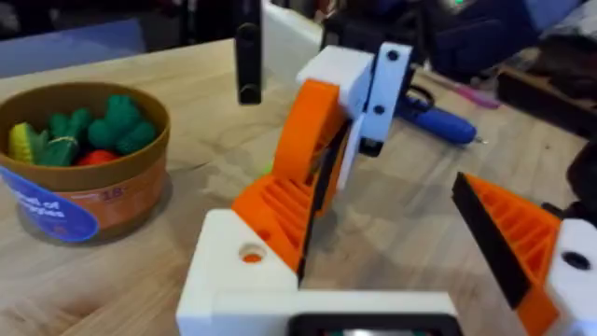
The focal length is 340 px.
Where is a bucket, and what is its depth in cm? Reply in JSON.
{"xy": [88, 203], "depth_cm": 27.0}
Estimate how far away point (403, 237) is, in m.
0.405
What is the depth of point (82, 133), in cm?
31.4
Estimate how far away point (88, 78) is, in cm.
53.1
